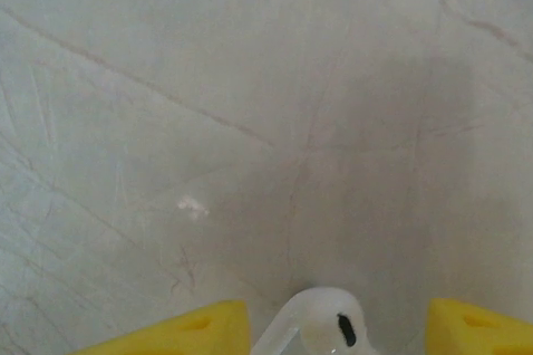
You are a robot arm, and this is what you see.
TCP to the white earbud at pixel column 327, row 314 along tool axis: 6 mm
